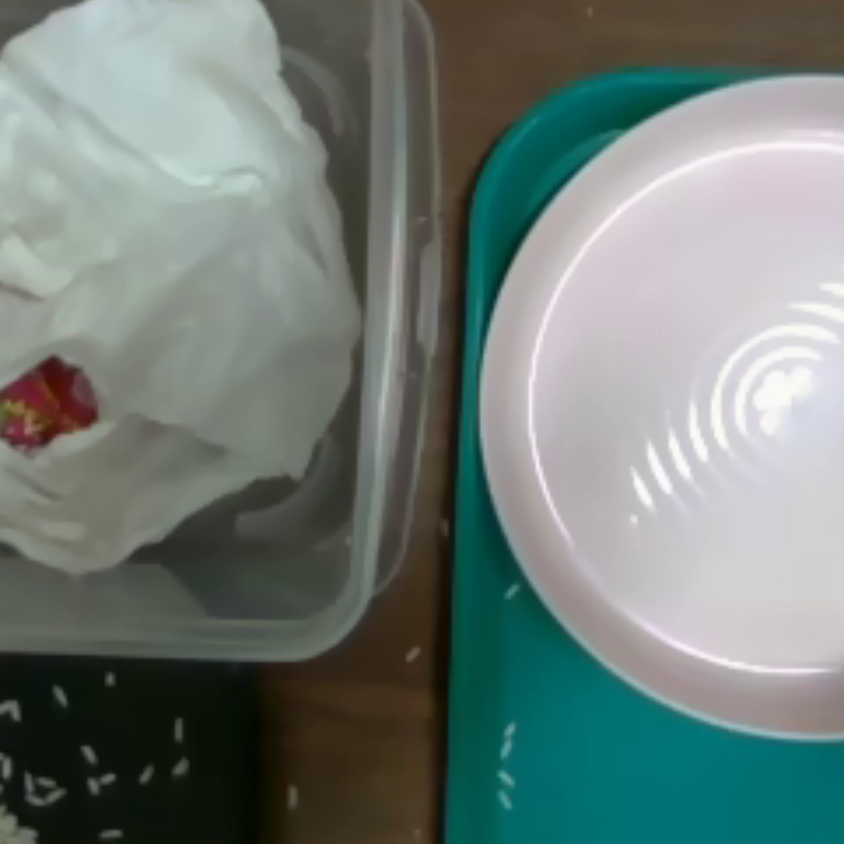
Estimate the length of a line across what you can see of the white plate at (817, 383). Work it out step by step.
Real span ≈ 18.4 cm
Opposite edges: (817, 78), (817, 737)
Apparent span = 737 - 78 = 659 px
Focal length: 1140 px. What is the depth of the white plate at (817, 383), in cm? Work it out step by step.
Depth = focal length · real span / apparent span = 1140 · 18.4 / 659 = 31.8 cm
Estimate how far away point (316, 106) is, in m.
0.336
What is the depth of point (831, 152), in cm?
32.3
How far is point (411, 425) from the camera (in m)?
0.341
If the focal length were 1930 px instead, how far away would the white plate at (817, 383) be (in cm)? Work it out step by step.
Depth = focal length · real span / apparent span = 1930 · 18.4 / 659 = 53.9 cm
